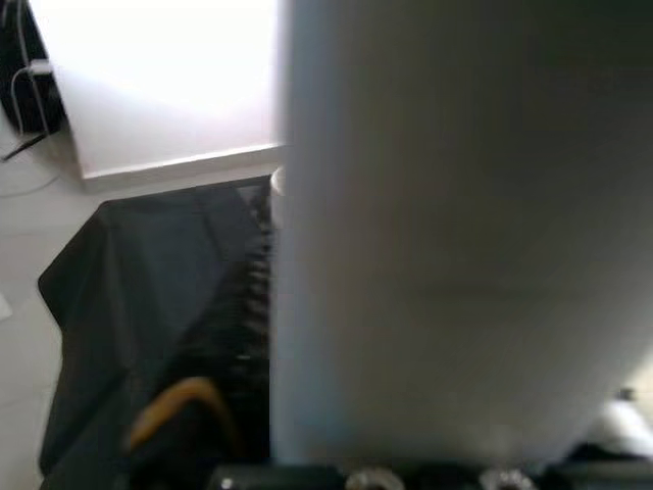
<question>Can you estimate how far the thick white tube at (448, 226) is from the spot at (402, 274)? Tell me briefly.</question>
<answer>roughly 9 millimeters</answer>
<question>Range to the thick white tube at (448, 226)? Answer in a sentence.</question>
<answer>The camera is 52 millimeters from the thick white tube at (448, 226).</answer>
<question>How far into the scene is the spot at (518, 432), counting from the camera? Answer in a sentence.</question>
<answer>The depth is 76 millimeters.</answer>
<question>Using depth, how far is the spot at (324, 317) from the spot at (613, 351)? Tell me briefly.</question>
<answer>Straight line: 47 millimeters.</answer>
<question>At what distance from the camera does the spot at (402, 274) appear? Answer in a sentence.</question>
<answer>The spot at (402, 274) sits about 56 millimeters away.</answer>
